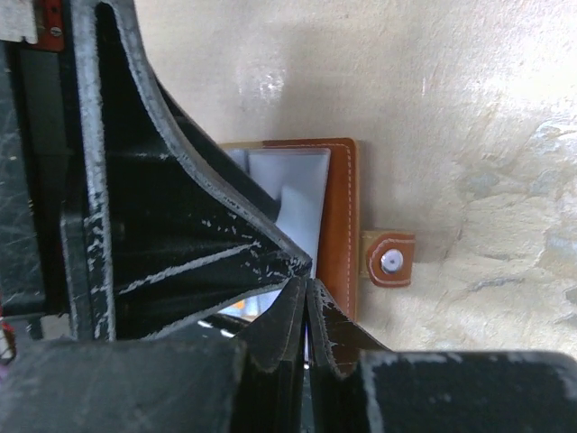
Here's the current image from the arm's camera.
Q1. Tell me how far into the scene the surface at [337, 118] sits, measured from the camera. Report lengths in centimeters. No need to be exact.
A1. It's 19 cm away.

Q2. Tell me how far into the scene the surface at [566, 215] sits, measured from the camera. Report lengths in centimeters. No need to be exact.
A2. It's 15 cm away.

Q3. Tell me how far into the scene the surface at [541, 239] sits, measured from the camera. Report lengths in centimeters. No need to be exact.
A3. It's 15 cm away.

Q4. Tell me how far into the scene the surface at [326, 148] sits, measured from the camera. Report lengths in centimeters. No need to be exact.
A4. It's 18 cm away.

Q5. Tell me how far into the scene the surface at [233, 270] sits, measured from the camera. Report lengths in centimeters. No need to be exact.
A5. It's 14 cm away.

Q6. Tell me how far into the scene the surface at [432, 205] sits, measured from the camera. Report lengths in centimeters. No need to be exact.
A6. It's 17 cm away.

